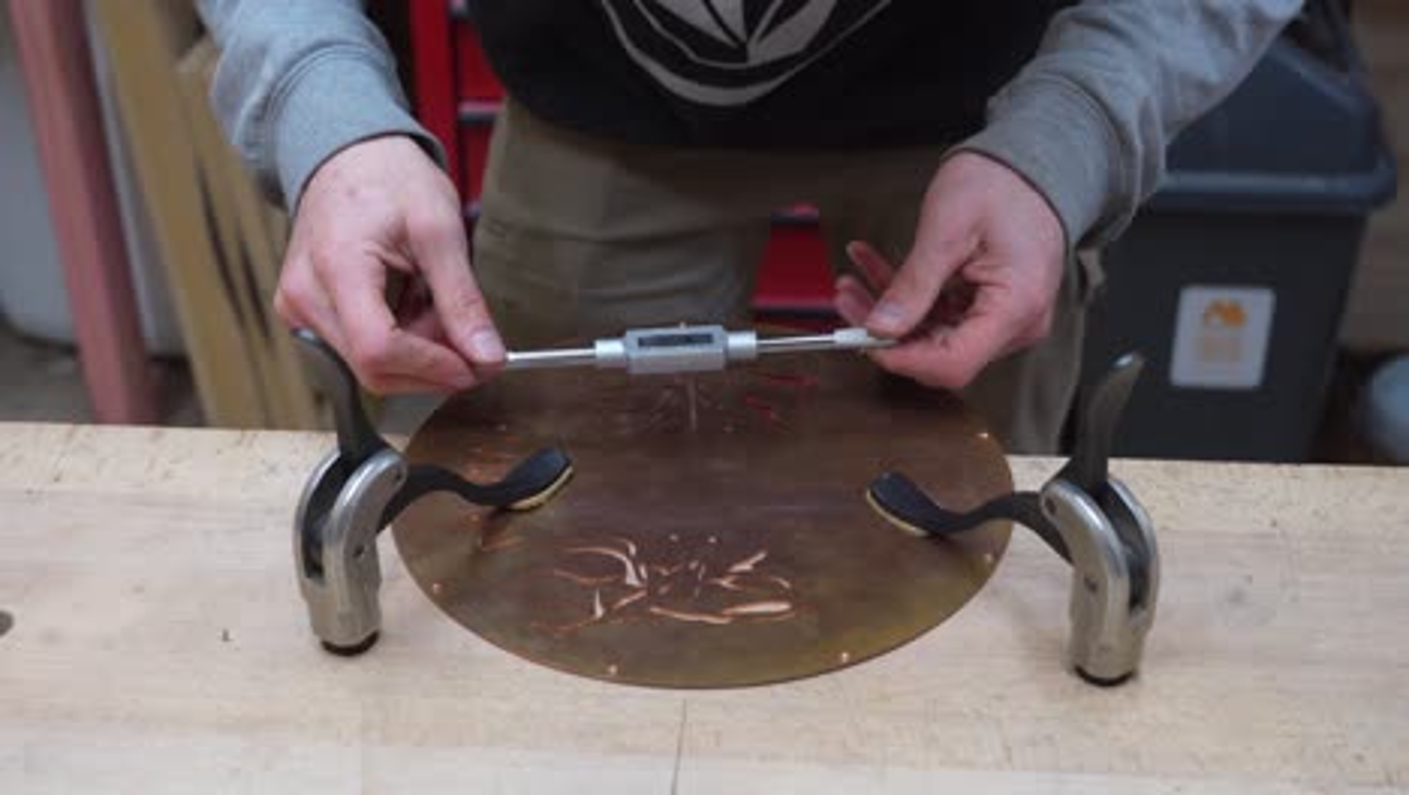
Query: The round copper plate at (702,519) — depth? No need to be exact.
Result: 116 cm
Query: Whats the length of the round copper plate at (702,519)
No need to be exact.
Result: 30 cm
